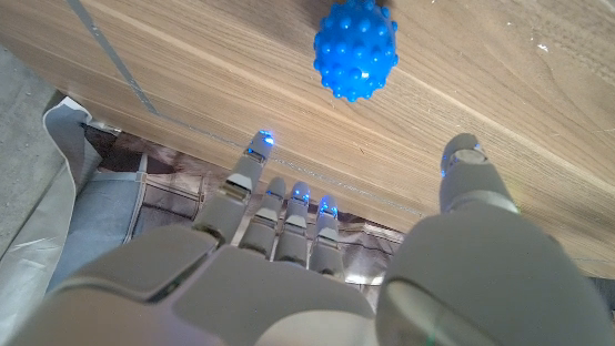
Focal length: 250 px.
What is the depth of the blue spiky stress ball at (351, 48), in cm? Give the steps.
Actual size ≈ 5.4 cm
Edges: (314, 48), (395, 48)
Size in the image = 395 − 314 = 81 px
Depth = focal length × actual size ÷ size in the image = 250 × 5.4 ÷ 81 = 16.7 cm
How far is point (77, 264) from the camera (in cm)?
60.3
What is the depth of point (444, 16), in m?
0.173
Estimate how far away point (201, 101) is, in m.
0.395
